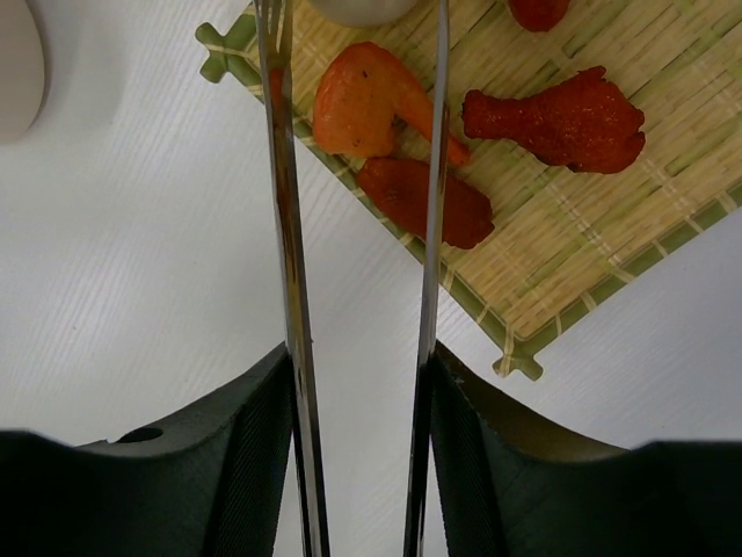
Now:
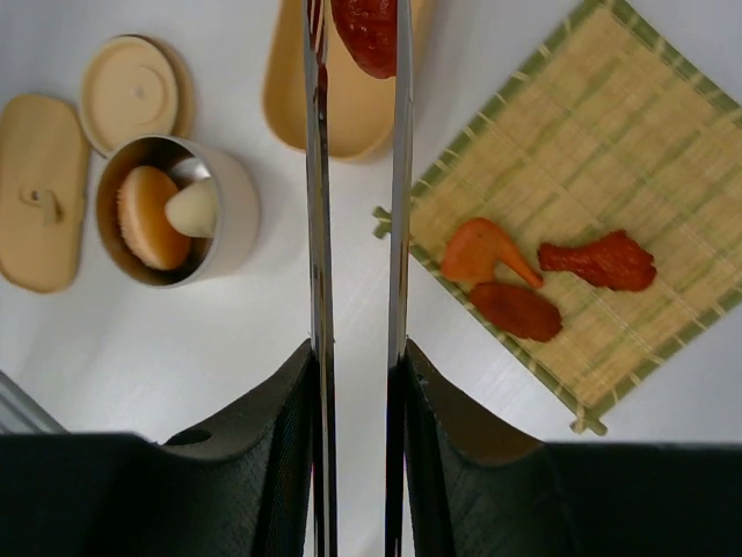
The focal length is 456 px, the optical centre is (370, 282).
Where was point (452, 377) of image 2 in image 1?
[342, 294]
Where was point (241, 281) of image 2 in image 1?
[39, 154]
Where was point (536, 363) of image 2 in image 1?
[453, 278]
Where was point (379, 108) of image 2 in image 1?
out of view
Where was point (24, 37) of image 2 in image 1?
out of view
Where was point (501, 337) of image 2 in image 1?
[405, 239]
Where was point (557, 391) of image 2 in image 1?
[479, 317]
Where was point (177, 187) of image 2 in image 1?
out of view
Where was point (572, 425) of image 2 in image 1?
[495, 364]
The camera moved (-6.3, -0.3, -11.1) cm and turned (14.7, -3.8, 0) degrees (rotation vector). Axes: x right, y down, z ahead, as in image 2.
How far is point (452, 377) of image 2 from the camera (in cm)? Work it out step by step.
In image 1: (342, 294)
Lens distortion: small
With the camera's turn undone = (342, 294) rotated by (-14.7, 3.8, 0) degrees = (372, 414)
Parallax in x = 372 - 452 = -80 px
Pixels from centre = 372 - 370 = 2 px
Depth = (focal length * move right - pixels from centre * move ahead) / parallax = (456 * (-6.3) - 2 * (-11.1)) / (-80) = (-2872.8 - (-22.2)) / (-80) = -2850.6 / (-80) = 35.6 cm
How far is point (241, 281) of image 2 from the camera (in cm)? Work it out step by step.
In image 1: (39, 154)
Lens distortion: small
With the camera's turn undone = (39, 154) rotated by (-14.7, 3.8, 0) degrees = (94, 277)
Parallax in x = 94 - 241 = -147 px
Pixels from centre = 94 - 370 = -276 px
Depth = (focal length * move right - pixels from centre * move ahead) / parallax = (456 * (-6.3) - (-276) * (-11.1)) / (-147) = (-2872.8 - 3063.6) / (-147) = -5936.4 / (-147) = 40.4 cm
